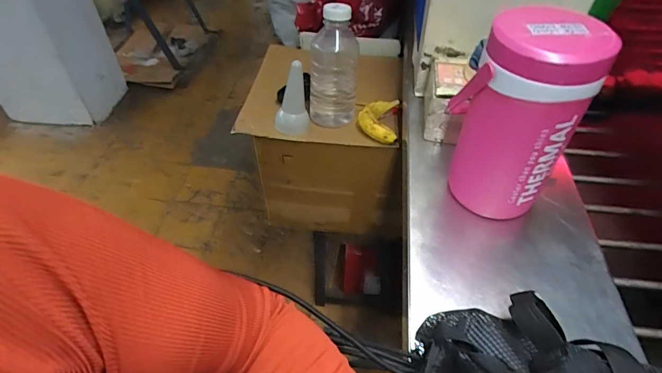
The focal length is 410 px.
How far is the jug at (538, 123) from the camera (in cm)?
47.8
